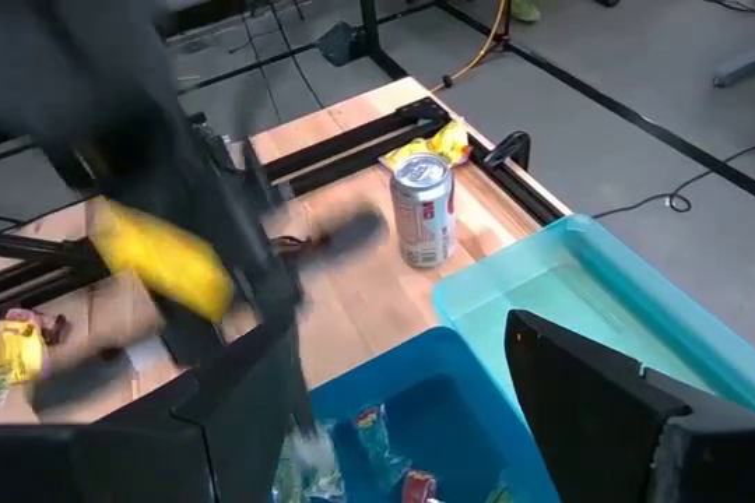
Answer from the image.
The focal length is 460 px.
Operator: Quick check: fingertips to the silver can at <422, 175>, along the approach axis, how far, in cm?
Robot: Something like 35.2 centimetres.
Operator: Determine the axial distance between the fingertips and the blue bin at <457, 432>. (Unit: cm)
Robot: Something like 22.3 centimetres.
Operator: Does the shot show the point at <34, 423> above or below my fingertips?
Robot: In the shot, the point at <34, 423> is below the fingertips.
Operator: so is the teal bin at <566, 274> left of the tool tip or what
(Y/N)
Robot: N
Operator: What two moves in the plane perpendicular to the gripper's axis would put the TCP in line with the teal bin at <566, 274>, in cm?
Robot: Move the gripper 20.7 centimetres right and 14.0 centimetres down.
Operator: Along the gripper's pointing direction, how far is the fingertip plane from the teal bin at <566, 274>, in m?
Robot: It's 0.355 metres.
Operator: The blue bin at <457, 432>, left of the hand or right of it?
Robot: My answer: right.
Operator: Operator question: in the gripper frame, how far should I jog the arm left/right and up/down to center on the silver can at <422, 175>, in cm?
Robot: Shift 4.6 centimetres right and 3.2 centimetres down.
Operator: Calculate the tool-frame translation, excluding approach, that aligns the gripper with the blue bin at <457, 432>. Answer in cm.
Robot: The sideways and vertical offset from the gripper's axis to the blue bin at <457, 432> is 7.1 centimetres right and 23.5 centimetres down.
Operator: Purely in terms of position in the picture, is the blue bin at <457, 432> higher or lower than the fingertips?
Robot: The blue bin at <457, 432> is lower in the picture.
